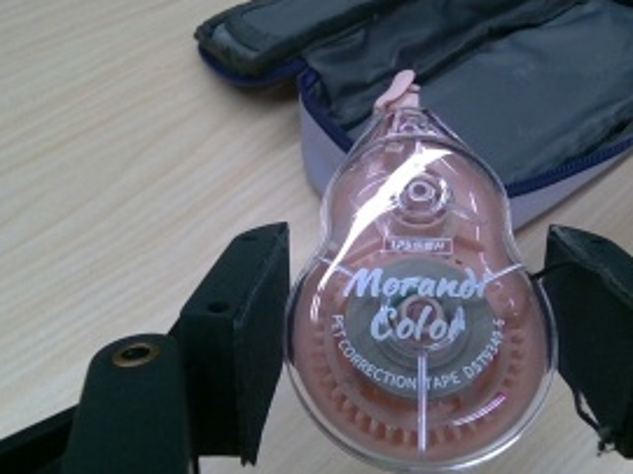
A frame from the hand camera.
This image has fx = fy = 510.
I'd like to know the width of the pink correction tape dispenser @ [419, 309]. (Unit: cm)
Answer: 4.2 centimeters or so.
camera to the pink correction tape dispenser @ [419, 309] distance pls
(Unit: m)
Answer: Depth: 0.079 meters.
